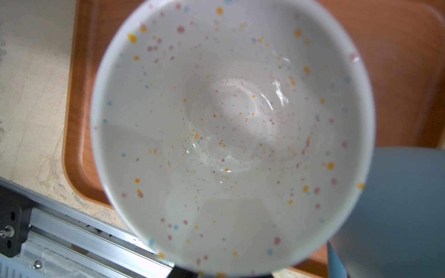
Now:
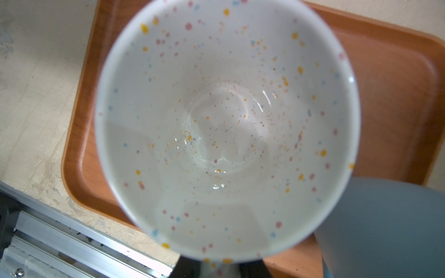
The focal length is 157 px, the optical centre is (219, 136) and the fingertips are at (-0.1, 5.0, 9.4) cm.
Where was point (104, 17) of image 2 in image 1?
[87, 7]
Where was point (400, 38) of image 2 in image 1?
out of view
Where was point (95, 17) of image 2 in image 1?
[77, 8]
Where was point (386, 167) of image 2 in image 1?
[395, 135]
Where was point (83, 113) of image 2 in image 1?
[77, 108]
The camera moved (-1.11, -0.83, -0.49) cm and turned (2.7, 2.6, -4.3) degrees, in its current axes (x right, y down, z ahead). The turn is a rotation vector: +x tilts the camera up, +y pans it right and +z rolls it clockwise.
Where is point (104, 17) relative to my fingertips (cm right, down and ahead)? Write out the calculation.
In image 1: (87, 7)
Lens distortion: small, but non-square pixels can throw off triangulation
Estimated depth ≈ 14.9 cm
Right of the camera ≈ -11.0 cm
Down from the camera ≈ -10.6 cm
From the fingertips = (right, down, depth) - fingertips = (-11.0, -10.6, 14.9) - (-0.1, 5.0, 9.4) = (-10.9, -15.6, 5.5) cm
Would the fingertips close on that exact spot? no
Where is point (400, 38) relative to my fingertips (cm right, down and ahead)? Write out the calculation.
In image 1: out of view, so can't triangulate
Estimated depth ≈ 12.5 cm
Right of the camera ≈ 14.5 cm
Down from the camera ≈ -7.4 cm
From the fingertips = (right, down, depth) - fingertips = (14.5, -7.4, 12.5) - (-0.1, 5.0, 9.4) = (14.6, -12.4, 3.1) cm
Would the fingertips close on that exact spot? no
